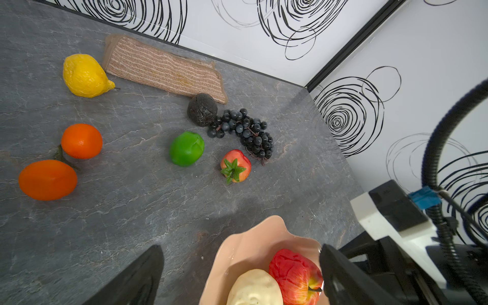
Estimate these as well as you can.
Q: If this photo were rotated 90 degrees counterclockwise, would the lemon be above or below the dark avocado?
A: Below.
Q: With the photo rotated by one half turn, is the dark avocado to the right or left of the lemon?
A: Left.
